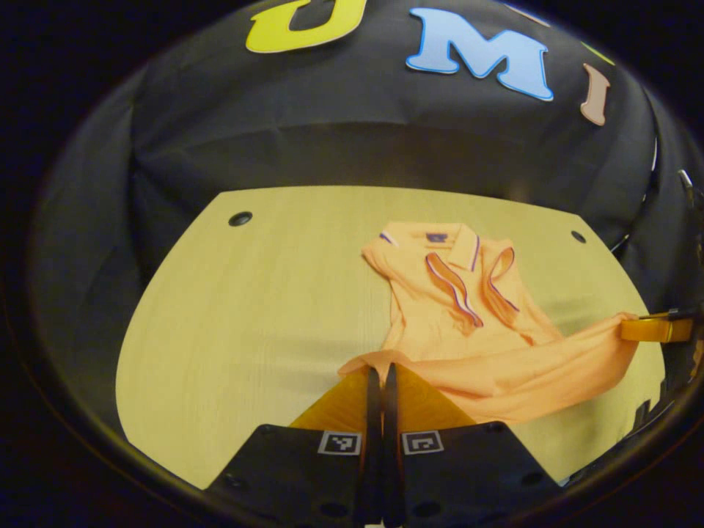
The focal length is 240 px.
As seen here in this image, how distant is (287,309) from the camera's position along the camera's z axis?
1.051 ft

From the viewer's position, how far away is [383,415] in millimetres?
84

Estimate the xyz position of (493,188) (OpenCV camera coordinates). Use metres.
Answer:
(0.394, -0.248, 0.544)

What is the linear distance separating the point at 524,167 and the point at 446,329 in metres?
0.58

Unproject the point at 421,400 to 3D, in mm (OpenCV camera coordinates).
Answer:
(32, 77, 95)

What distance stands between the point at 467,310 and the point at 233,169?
69.5cm

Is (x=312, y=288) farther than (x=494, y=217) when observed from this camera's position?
No

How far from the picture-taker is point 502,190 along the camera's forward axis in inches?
21.39

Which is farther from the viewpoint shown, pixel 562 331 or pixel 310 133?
pixel 310 133

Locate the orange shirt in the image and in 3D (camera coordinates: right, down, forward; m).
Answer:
[469,323], at (0.144, 0.084, 0.255)

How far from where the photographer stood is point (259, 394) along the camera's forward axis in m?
0.23

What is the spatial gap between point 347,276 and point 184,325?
0.944 feet

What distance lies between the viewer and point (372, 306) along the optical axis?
0.32 metres

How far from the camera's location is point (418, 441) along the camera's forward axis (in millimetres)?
57

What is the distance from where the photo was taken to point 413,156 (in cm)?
51.2

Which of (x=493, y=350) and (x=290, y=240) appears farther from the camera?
(x=290, y=240)

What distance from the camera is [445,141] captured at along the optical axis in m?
0.47

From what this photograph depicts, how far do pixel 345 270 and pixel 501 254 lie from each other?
0.26 metres
